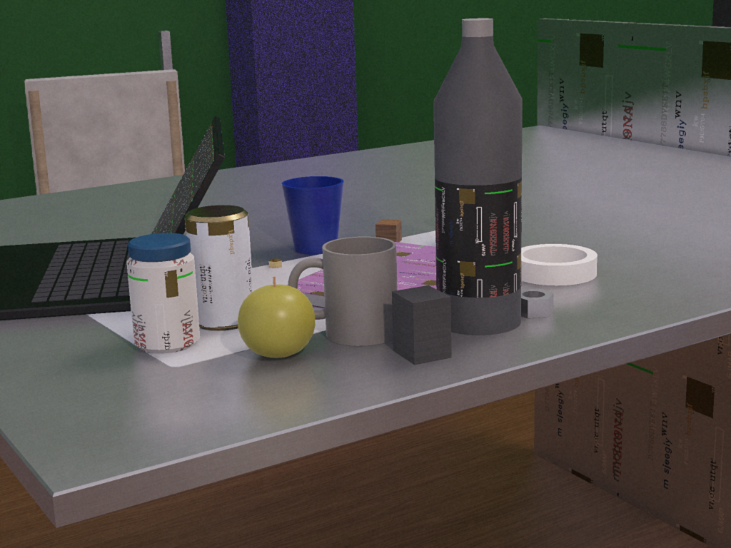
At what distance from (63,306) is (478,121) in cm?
50.5

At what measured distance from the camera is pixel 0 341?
118.7 cm

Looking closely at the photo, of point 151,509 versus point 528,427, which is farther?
point 528,427

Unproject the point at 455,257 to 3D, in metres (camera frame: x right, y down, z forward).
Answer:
(0.090, -0.017, 1.144)

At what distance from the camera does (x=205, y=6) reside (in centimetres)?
378.8

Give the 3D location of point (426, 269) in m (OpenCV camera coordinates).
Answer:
(0.072, -0.005, 1.342)

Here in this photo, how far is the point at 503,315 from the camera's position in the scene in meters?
1.157

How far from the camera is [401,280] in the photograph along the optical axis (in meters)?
1.299

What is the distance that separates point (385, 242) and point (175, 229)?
0.251 m

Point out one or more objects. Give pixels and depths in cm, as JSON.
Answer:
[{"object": "cup", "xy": [313, 211], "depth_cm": 146.0}, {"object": "cube", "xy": [389, 230], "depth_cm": 151.1}]

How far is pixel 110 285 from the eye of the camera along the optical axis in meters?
1.329

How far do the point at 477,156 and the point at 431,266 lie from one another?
0.882 feet

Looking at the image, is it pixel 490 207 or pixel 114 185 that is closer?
pixel 490 207

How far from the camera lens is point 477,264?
113.7 cm

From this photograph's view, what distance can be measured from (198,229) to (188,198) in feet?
0.497

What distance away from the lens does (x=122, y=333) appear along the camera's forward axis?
3.928 feet

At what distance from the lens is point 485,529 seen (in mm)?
2360

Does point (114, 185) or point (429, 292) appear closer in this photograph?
point (429, 292)
